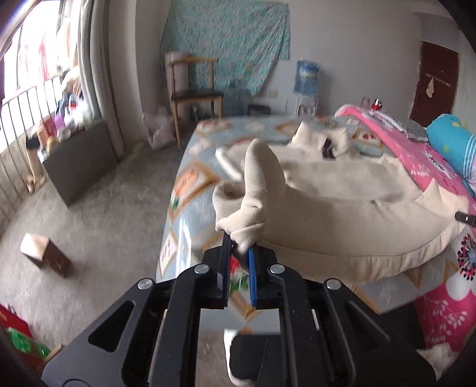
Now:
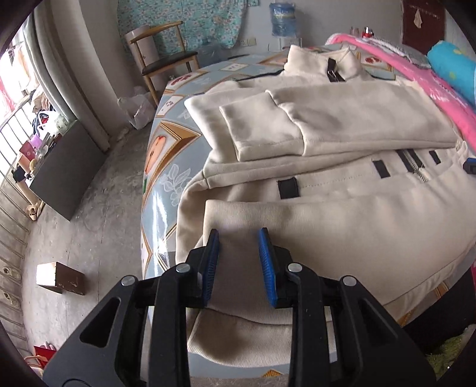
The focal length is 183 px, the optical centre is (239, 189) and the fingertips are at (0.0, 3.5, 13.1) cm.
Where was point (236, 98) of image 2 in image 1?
[252, 160]
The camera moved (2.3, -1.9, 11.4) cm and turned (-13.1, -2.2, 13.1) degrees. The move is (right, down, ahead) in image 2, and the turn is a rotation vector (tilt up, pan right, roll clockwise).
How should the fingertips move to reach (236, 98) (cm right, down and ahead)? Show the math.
Match in image 1: (252, 160)
Lens distortion: too large to triangulate
Depth by eye ≈ 24.2 cm
Right of the camera ≈ -0.4 cm
Down from the camera ≈ -13.1 cm
Offset = (right, down, depth) − fingertips = (-0.4, -13.1, 24.2) − (0.0, 3.5, 13.1) = (-0.4, -16.6, 11.1) cm
Between the fingers? no
